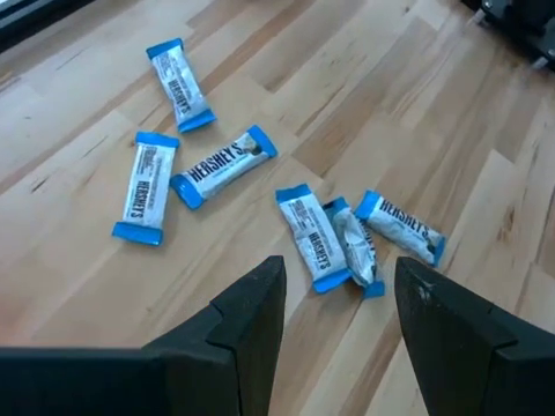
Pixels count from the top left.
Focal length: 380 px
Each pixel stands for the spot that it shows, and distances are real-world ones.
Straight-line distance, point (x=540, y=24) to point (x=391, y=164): 0.327 m.
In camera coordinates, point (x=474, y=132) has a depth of 0.416 m.
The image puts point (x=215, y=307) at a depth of 0.074 m.
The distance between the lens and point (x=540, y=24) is 0.470 m.
